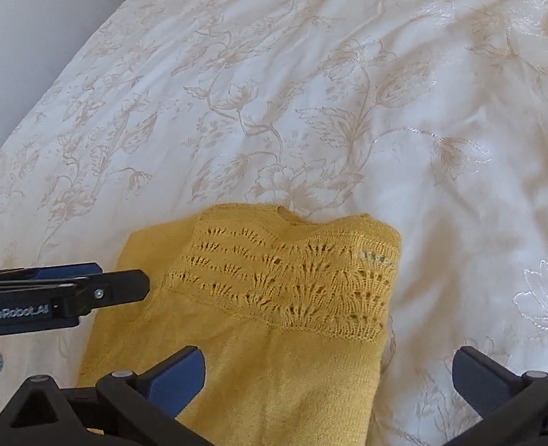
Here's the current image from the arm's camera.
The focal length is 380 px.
Q: How far is the spot at pixel (x=421, y=193) away from the bedspread at (x=480, y=155)?
A: about 2.0 in
Q: How far is the spot at pixel (x=503, y=102) located from the spot at pixel (x=311, y=247)?
A: about 7.3 in
Q: I want the one farther from the camera, the spot at pixel (x=311, y=247) or the spot at pixel (x=481, y=288).
A: the spot at pixel (x=311, y=247)
Q: Given 17 in, is the bedspread at (x=480, y=155) nearer the camera than that? Answer yes or no.
A: yes
Q: Please report the distance between the lens and the spot at pixel (x=503, y=102).
A: about 9.6 in
Q: depth from camera for the spot at pixel (x=421, y=193)
A: about 9.3 in
